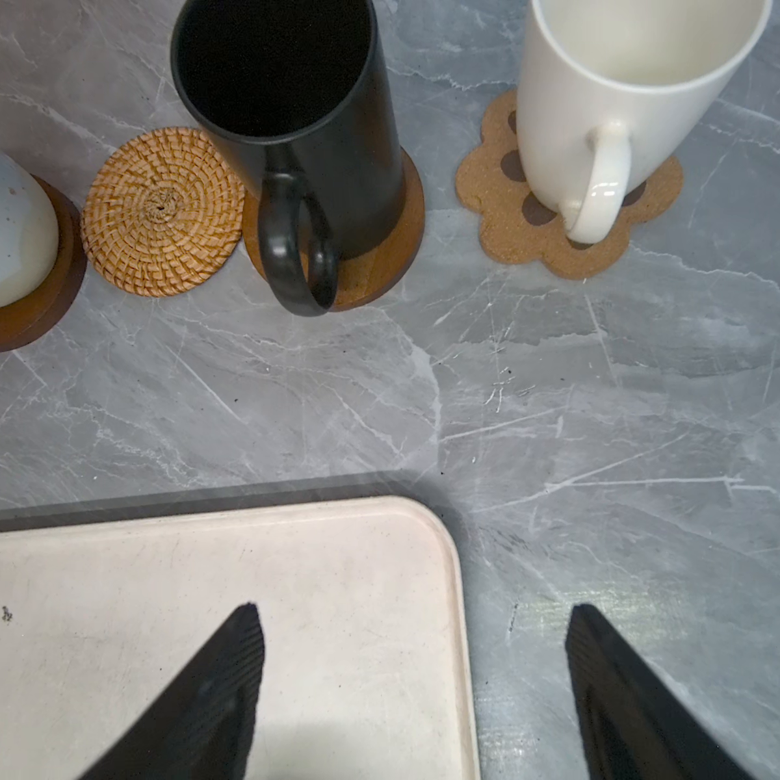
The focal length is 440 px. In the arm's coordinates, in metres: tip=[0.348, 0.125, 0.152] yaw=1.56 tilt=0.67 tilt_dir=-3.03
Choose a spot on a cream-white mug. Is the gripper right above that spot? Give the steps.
Cream-white mug: pixel (623, 100)
Going straight down, the gripper lands at: (450, 544)
Offset right in the picture: about 0.064 m
Offset up in the picture: about 0.152 m
Picture right, in the arm's axes = (cos(yaw), sin(yaw)) = (cos(1.56), sin(1.56)) = (0.011, 1.000)
Picture up, in the arm's axes = (-sin(yaw), cos(yaw)) = (-1.000, 0.011)
Move = offset right * picture right + offset up * picture up = 0.064 * (0.011, 1.000) + 0.152 * (-1.000, 0.011) = (-0.151, 0.066) m
Target = tip + move = (0.348, 0.125) + (-0.151, 0.066) = (0.197, 0.191) m
Length of the move = sqrt((-0.151)^2 + 0.066^2) = 0.165 m
Lined up (within 0.02 m)? 0.165 >= 0.02, so no
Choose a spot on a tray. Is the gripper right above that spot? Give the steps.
Tray: pixel (440, 540)
Going straight down, the gripper lands at: (450, 544)
Offset right in the picture: about -0.006 m
Offset up in the picture: about 0.001 m
Picture right, in the arm's axes = (cos(yaw), sin(yaw)) = (cos(1.56), sin(1.56)) = (0.011, 1.000)
Picture up, in the arm's axes = (-sin(yaw), cos(yaw)) = (-1.000, 0.011)
Move = offset right * picture right + offset up * picture up = -0.006 * (0.011, 1.000) + 0.001 * (-1.000, 0.011) = (-0.001, -0.006) m
Target = tip + move = (0.348, 0.125) + (-0.001, -0.006) = (0.347, 0.119) m
Length of the move = sqrt((-0.001)^2 + (-0.006)^2) = 0.006 m
Lined up (within 0.02 m)? 0.006 < 0.02, so yes
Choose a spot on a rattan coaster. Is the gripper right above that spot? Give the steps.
Rattan coaster: pixel (164, 213)
Going straight down, the gripper lands at: (450, 544)
Offset right in the picture: about -0.179 m
Offset up in the picture: about 0.180 m
Picture right, in the arm's axes = (cos(yaw), sin(yaw)) = (cos(1.56), sin(1.56)) = (0.011, 1.000)
Picture up, in the arm's axes = (-sin(yaw), cos(yaw)) = (-1.000, 0.011)
Move = offset right * picture right + offset up * picture up = -0.179 * (0.011, 1.000) + 0.180 * (-1.000, 0.011) = (-0.182, -0.177) m
Target = tip + move = (0.348, 0.125) + (-0.182, -0.177) = (0.166, -0.052) m
Length of the move = sqrt((-0.182)^2 + (-0.177)^2) = 0.254 m
Lined up (within 0.02 m)? 0.254 >= 0.02, so no
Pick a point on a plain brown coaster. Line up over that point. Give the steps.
Plain brown coaster: pixel (394, 250)
Going straight down, the gripper lands at: (450, 544)
Offset right in the picture: about -0.032 m
Offset up in the picture: about 0.150 m
Picture right, in the arm's axes = (cos(yaw), sin(yaw)) = (cos(1.56), sin(1.56)) = (0.011, 1.000)
Picture up, in the arm's axes = (-sin(yaw), cos(yaw)) = (-1.000, 0.011)
Move = offset right * picture right + offset up * picture up = -0.032 * (0.011, 1.000) + 0.150 * (-1.000, 0.011) = (-0.150, -0.030) m
Target = tip + move = (0.348, 0.125) + (-0.150, -0.030) = (0.198, 0.095) m
Length of the move = sqrt((-0.150)^2 + (-0.030)^2) = 0.153 m
Lined up before moving (within 0.02 m)? 0.153 >= 0.02, so no
